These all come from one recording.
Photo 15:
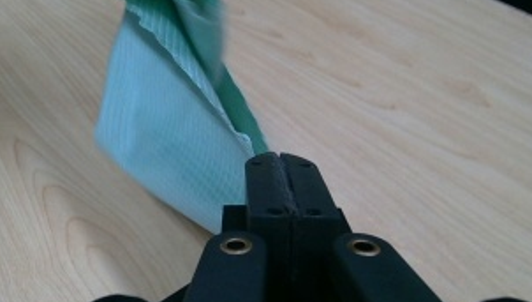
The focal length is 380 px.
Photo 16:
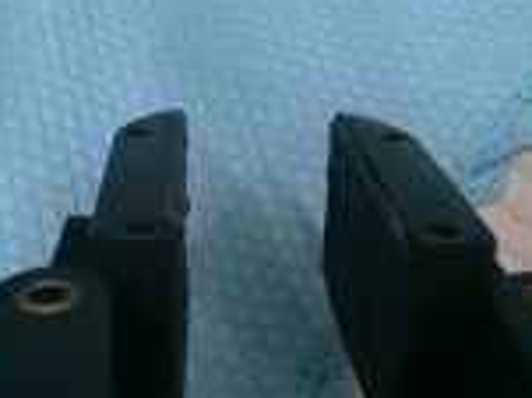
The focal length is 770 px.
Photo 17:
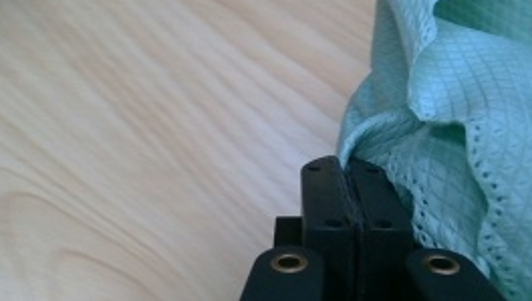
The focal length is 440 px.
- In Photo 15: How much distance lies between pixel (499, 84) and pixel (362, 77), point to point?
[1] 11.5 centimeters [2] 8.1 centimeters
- [1] 11.5 centimeters
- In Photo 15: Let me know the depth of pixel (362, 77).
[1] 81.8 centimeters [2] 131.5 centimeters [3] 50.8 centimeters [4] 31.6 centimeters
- [4] 31.6 centimeters
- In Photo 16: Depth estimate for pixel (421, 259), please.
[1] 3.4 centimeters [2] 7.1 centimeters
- [2] 7.1 centimeters
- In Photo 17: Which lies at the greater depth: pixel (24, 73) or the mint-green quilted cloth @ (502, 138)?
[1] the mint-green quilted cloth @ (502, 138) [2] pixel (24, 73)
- [2] pixel (24, 73)
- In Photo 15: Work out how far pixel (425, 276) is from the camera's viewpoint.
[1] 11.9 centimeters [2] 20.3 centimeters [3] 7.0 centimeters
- [2] 20.3 centimeters
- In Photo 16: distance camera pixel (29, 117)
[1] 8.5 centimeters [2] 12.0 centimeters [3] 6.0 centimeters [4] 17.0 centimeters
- [2] 12.0 centimeters
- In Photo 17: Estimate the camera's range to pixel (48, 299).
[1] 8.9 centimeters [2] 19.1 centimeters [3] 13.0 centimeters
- [3] 13.0 centimeters
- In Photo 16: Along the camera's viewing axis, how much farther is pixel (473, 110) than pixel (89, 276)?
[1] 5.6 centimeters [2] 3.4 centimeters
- [1] 5.6 centimeters
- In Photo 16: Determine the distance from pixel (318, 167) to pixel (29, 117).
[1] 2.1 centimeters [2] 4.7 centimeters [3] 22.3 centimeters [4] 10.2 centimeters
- [2] 4.7 centimeters
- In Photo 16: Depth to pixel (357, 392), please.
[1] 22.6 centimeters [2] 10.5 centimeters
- [2] 10.5 centimeters
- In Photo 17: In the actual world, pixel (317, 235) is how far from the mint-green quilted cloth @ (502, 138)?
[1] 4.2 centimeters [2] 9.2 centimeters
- [1] 4.2 centimeters
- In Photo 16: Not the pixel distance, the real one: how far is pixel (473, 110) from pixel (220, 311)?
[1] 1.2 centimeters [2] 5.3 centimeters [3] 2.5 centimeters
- [2] 5.3 centimeters
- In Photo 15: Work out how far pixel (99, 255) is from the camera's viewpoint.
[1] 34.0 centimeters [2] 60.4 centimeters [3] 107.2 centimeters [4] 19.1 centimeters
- [4] 19.1 centimeters
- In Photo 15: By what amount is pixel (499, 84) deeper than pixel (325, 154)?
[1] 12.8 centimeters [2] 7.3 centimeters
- [2] 7.3 centimeters
